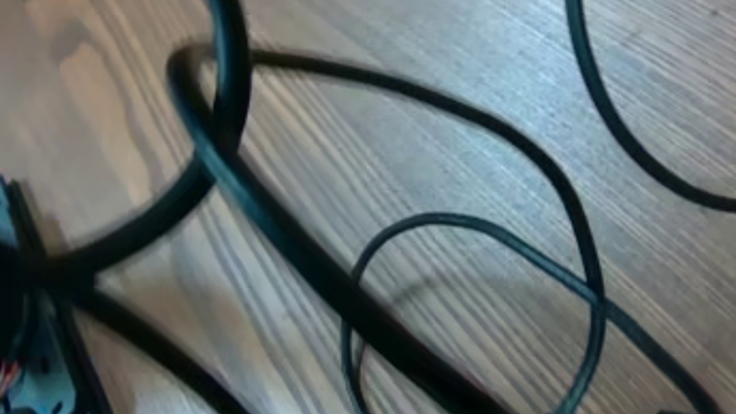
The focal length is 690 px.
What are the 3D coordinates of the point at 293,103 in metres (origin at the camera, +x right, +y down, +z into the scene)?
(-0.047, -0.065, 0.435)

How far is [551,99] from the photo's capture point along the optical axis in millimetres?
345

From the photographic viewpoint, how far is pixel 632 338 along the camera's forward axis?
0.290 metres

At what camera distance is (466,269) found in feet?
1.114

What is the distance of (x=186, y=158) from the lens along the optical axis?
1.543ft

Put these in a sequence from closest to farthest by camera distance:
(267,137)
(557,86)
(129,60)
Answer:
(557,86) < (267,137) < (129,60)

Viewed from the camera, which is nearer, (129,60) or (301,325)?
(301,325)

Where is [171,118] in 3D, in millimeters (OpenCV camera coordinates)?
(-141, -64, 494)

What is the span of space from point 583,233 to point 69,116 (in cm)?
43.2

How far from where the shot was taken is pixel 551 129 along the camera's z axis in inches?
13.37

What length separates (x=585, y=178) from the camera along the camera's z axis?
323 millimetres

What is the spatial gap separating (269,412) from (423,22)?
236 millimetres

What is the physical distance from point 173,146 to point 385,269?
20.2 cm

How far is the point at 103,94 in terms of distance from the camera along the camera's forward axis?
1.792 ft

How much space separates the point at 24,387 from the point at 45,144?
0.714 feet

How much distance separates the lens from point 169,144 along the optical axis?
1.589 feet

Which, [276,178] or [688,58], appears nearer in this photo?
[688,58]

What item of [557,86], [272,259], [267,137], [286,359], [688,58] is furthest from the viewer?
[267,137]

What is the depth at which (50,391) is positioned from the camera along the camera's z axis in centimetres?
42.3

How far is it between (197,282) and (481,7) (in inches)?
9.27

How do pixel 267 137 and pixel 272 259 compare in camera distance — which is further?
pixel 267 137

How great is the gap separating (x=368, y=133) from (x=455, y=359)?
0.140m

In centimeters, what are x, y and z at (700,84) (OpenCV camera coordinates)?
(14.9, -5.5, 31.0)
